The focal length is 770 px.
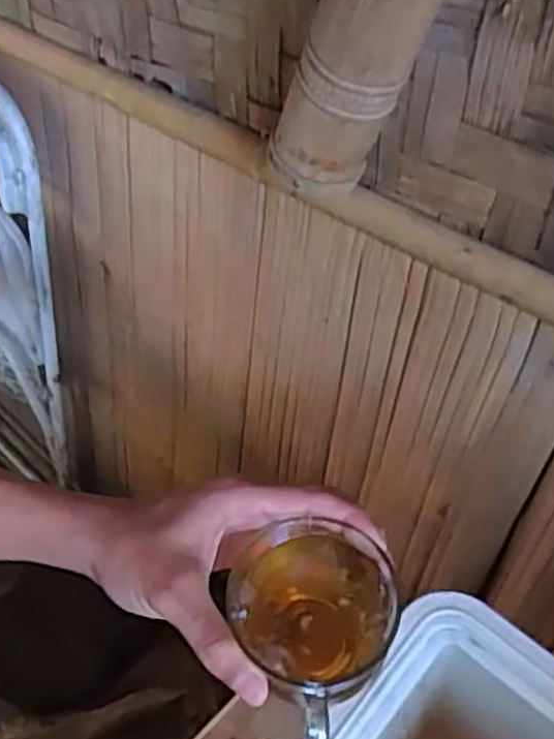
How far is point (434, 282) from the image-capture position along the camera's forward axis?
64.6 cm

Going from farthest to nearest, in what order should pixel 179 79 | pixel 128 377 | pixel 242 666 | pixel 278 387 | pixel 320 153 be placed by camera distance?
pixel 128 377
pixel 278 387
pixel 179 79
pixel 320 153
pixel 242 666

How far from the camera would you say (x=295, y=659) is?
1.198ft

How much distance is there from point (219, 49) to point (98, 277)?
419 mm

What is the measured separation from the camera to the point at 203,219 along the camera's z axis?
32.78 inches

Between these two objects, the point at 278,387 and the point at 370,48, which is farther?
the point at 278,387

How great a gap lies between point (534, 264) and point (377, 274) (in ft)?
0.473

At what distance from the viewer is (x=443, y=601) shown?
0.476 m

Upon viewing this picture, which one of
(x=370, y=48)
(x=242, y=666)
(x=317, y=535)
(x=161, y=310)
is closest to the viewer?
(x=242, y=666)

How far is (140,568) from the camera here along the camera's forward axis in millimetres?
377

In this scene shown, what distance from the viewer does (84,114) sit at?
2.870 ft

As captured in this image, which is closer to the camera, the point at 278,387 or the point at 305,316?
the point at 305,316

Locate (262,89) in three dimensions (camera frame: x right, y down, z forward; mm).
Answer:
(-14, -255, 686)

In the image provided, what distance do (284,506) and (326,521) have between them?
0.022 metres

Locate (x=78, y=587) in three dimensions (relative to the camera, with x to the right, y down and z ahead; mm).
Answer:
(-314, 341, 1206)

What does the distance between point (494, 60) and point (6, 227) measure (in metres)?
0.711

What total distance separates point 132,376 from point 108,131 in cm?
36.2

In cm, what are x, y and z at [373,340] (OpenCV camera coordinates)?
(9.1, -2.9, 73.4)

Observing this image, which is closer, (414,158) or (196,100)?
(414,158)

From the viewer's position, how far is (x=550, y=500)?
0.680 metres

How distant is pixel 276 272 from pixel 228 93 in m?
0.182

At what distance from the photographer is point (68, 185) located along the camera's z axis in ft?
3.257

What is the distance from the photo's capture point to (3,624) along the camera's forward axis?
3.887 feet
